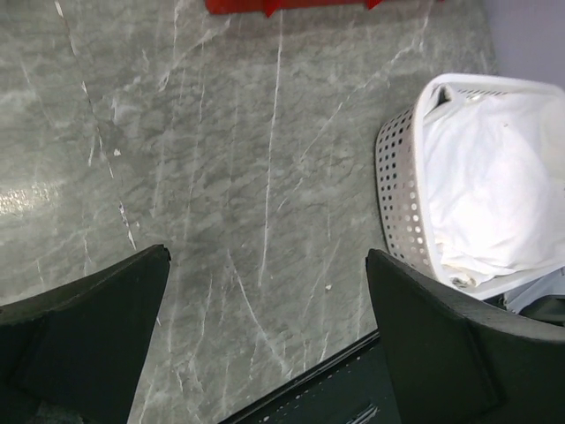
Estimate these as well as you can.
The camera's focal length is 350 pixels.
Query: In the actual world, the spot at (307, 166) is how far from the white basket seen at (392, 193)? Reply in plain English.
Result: The 3D distance between the spot at (307, 166) and the white basket seen at (392, 193) comes to 9.8 centimeters.
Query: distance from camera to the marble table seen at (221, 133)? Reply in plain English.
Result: The distance from the camera to the marble table seen at (221, 133) comes out to 32.5 centimeters.
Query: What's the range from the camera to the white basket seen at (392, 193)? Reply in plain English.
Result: The z-distance from the camera to the white basket seen at (392, 193) is 37.6 centimeters.
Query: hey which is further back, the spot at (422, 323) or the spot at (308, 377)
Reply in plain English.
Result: From the camera's viewpoint, the farther of the spot at (422, 323) and the spot at (308, 377) is the spot at (308, 377).
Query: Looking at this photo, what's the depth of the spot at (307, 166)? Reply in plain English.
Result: The camera sees the spot at (307, 166) at a depth of 36.9 centimeters.
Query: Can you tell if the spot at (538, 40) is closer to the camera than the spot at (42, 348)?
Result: nope
